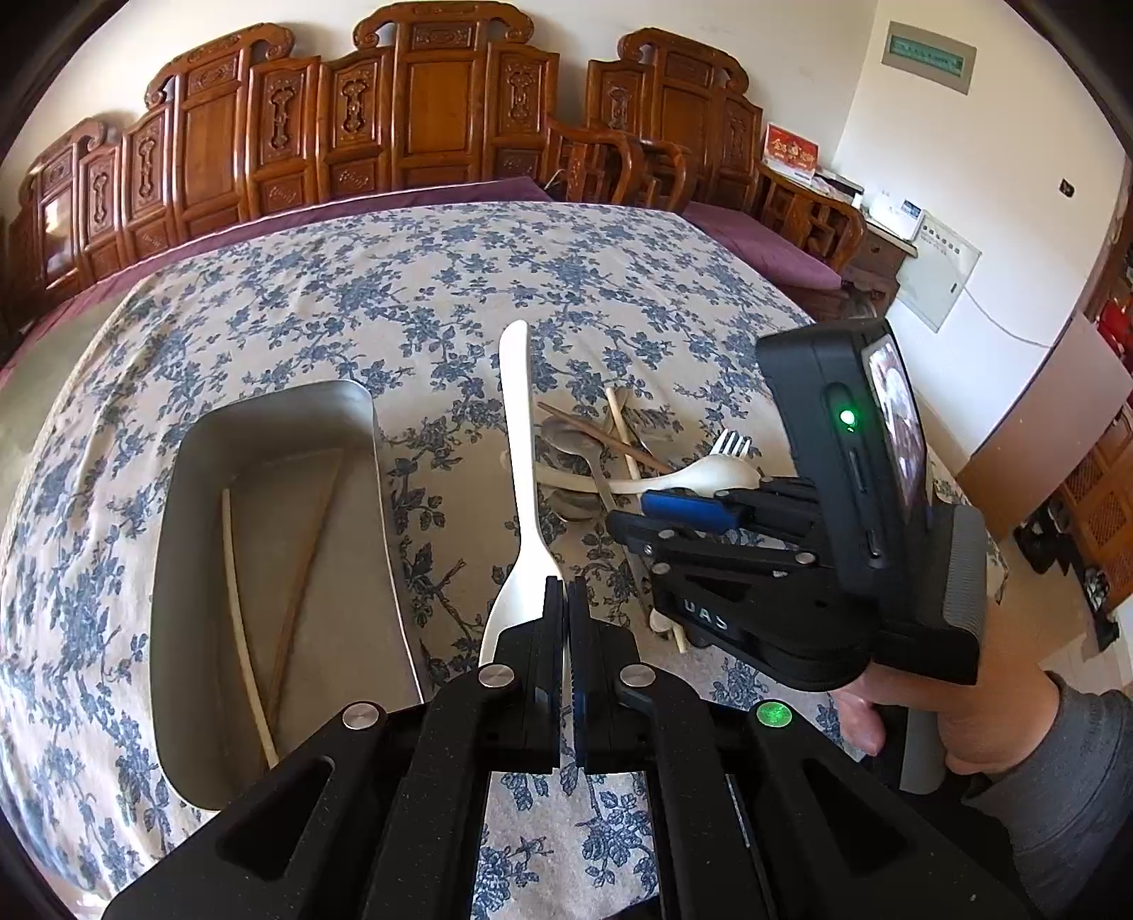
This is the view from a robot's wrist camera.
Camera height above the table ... 20.5 centimeters.
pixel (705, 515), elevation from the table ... 4.1 centimeters.
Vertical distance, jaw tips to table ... 8.2 centimeters.
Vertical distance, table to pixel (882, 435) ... 15.7 centimeters.
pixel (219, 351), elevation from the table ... 0.0 centimeters.
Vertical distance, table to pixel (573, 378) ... 0.0 centimeters.
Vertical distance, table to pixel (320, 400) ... 4.3 centimeters.
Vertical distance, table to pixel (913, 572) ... 13.6 centimeters.
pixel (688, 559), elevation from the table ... 6.4 centimeters.
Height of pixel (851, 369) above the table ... 16.5 centimeters.
